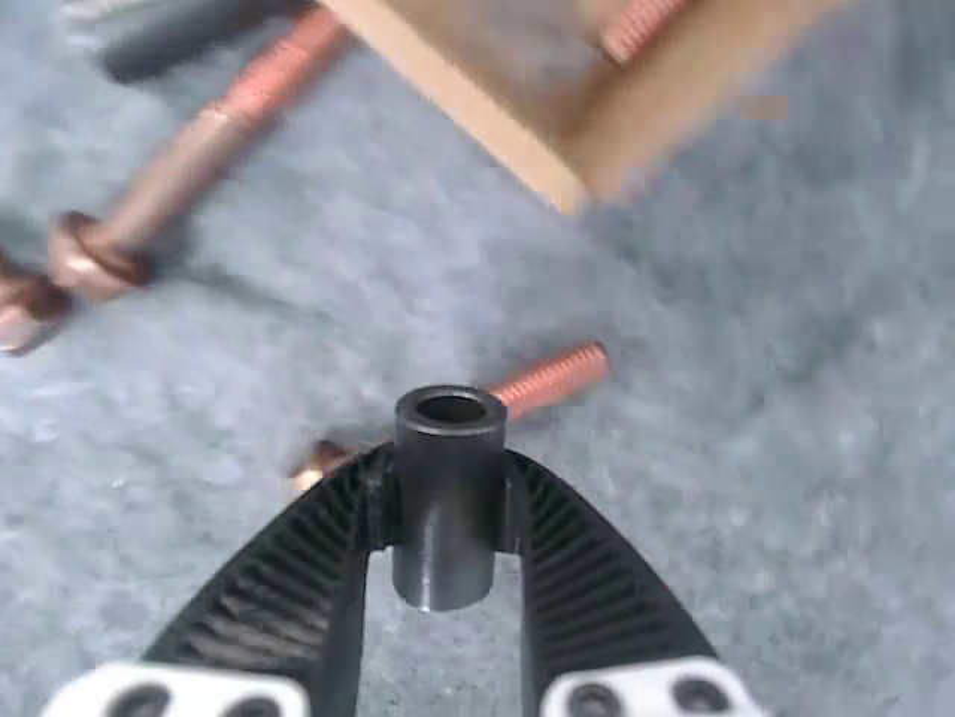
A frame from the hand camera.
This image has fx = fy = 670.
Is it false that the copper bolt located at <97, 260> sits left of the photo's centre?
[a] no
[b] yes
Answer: a
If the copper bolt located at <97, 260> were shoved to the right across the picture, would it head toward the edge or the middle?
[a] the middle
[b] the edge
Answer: a
